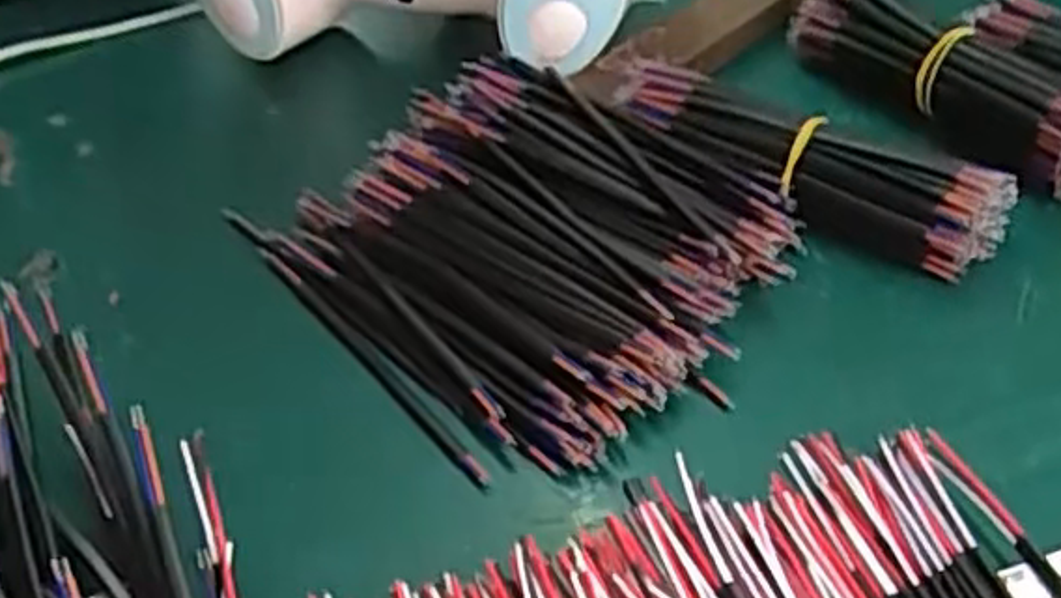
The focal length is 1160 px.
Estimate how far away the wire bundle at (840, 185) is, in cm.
42.2
